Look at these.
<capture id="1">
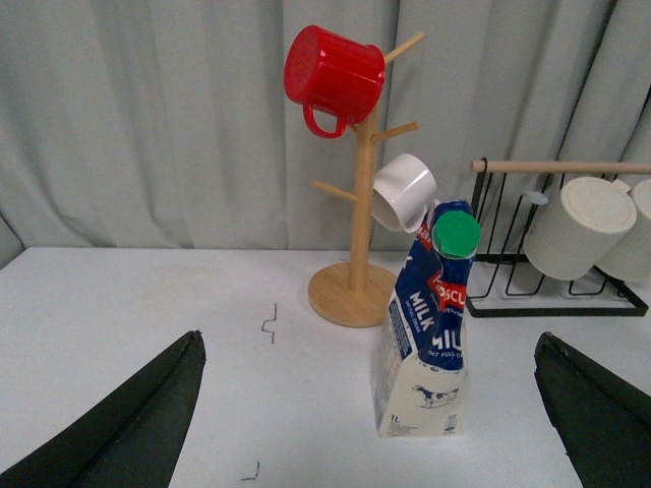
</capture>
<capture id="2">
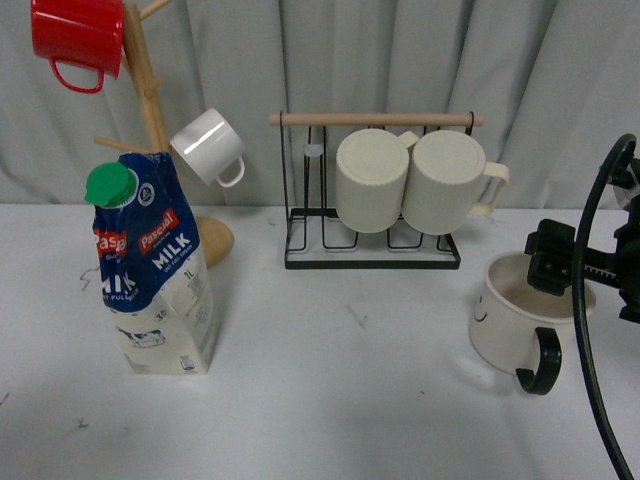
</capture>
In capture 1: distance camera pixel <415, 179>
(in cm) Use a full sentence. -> Pixel <415, 179> has a depth from the camera of 46.4 centimetres.
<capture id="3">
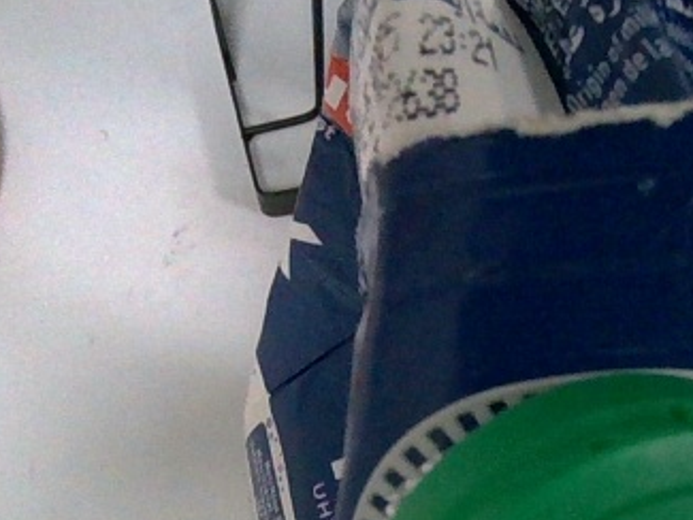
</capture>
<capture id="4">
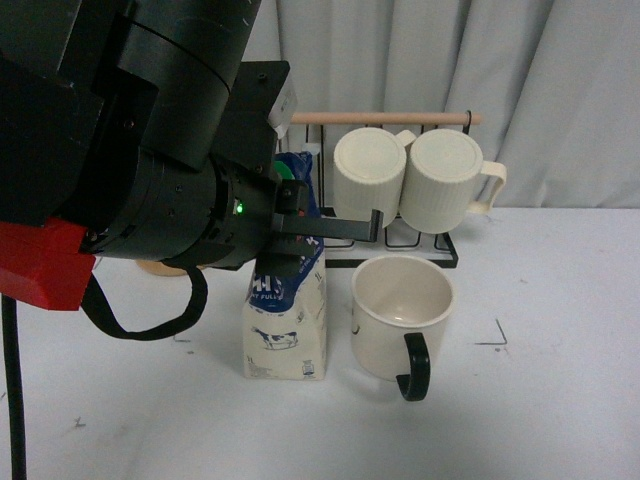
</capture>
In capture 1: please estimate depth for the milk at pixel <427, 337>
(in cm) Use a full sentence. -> Judging by eye, the milk at pixel <427, 337> is 29.2 centimetres from the camera.
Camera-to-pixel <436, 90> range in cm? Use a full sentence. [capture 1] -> The camera is separated from pixel <436, 90> by 46.8 centimetres.
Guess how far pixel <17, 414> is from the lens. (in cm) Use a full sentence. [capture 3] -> From the lens, pixel <17, 414> is about 25.3 centimetres away.
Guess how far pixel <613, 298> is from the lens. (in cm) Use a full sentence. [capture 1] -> Pixel <613, 298> has a depth from the camera of 52.9 centimetres.
